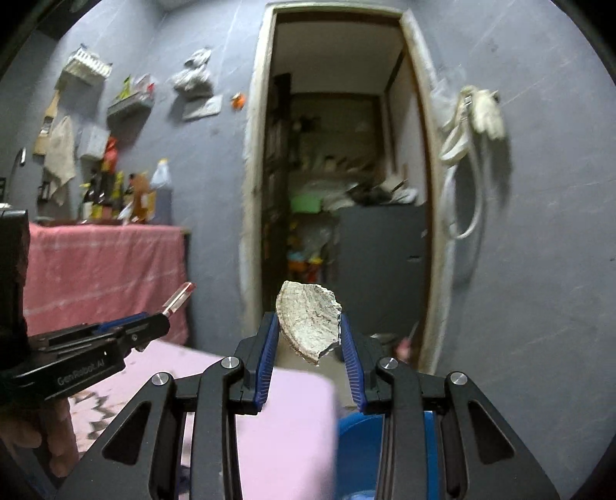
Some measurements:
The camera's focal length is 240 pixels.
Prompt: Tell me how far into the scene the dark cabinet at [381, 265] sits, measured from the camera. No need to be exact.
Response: roughly 1156 mm

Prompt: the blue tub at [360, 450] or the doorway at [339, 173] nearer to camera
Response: the blue tub

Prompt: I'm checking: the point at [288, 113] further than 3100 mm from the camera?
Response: no

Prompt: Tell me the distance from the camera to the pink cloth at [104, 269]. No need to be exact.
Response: roughly 387 mm

